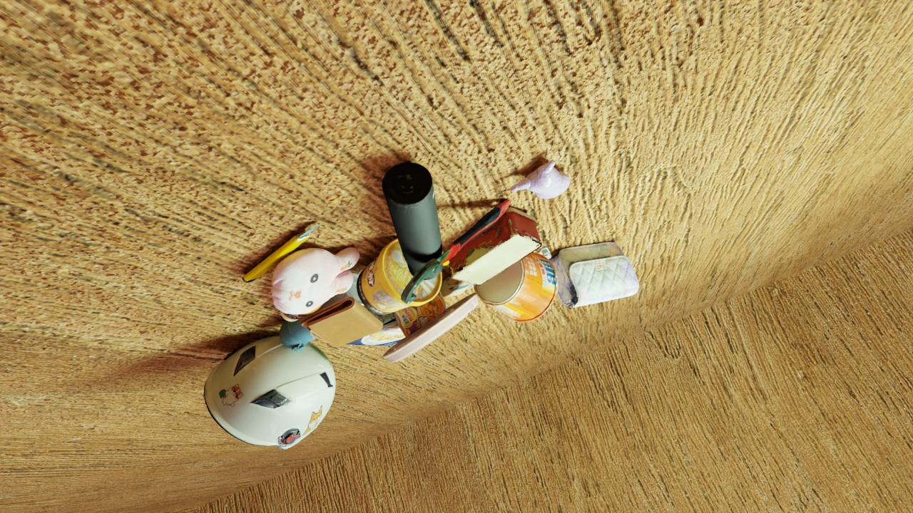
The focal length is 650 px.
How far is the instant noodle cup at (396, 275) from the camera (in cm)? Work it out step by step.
Opposite edges: (381, 249), (438, 294)
True size across the view ≈ 12.5 cm
Size in pixels = sqrt((438 - 381)^2 + (294 - 249)^2) = 73 px
Distance from the camera = focal length * true size / size in pixels = 650 * 12.5 / 73 = 111.3 cm
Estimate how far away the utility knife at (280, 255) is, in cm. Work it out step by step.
Opposite edges: (244, 281), (318, 224)
True size across the view ≈ 14.1 cm
Size in pixels = sqrt((318 - 244)^2 + (281 - 224)^2) = 93 px
Distance from the camera = focal length * true size / size in pixels = 650 * 14.1 / 93 = 98.5 cm
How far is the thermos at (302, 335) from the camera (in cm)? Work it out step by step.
Opposite edges: (279, 339), (358, 275)
True size across the view ≈ 18.9 cm
Size in pixels = sqrt((358 - 279)^2 + (339 - 275)^2) = 102 px
Distance from the camera = focal length * true size / size in pixels = 650 * 18.9 / 102 = 120.4 cm
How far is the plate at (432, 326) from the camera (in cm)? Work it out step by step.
Opposite edges: (387, 360), (478, 298)
True size across the view ≈ 22.3 cm
Size in pixels = sqrt((478 - 387)^2 + (360 - 298)^2) = 110 px
Distance from the camera = focal length * true size / size in pixels = 650 * 22.3 / 110 = 131.8 cm
